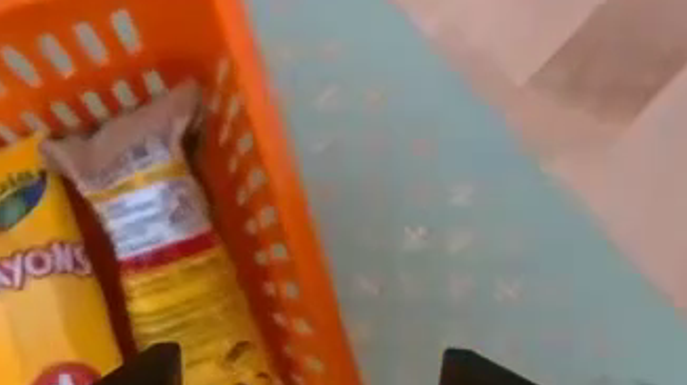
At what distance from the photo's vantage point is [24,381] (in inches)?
4.63

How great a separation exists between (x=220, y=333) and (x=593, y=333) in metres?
0.236

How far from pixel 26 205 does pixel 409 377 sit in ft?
0.725

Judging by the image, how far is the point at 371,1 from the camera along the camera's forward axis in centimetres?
32.7

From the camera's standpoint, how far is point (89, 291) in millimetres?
128

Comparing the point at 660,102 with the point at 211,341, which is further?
the point at 660,102

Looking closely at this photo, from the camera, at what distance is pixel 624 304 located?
0.325 m

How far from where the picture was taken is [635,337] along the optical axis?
32.4cm

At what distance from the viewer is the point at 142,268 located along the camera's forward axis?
0.129 m

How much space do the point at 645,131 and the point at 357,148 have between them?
13.0cm

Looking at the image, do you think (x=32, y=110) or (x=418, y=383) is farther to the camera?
(x=418, y=383)

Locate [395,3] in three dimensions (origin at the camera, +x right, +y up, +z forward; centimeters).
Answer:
(2.2, 8.6, 32.8)

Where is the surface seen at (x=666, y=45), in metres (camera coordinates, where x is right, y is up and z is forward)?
(0.144, 0.065, 0.338)

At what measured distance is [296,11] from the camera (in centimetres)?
32.2

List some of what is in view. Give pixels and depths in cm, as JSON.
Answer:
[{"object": "narrow yellow-and-red packet", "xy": [184, 325], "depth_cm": 13.1}]

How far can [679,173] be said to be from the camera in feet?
1.094

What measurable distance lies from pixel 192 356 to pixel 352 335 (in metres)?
0.186

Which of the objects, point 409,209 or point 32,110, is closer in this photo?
point 32,110
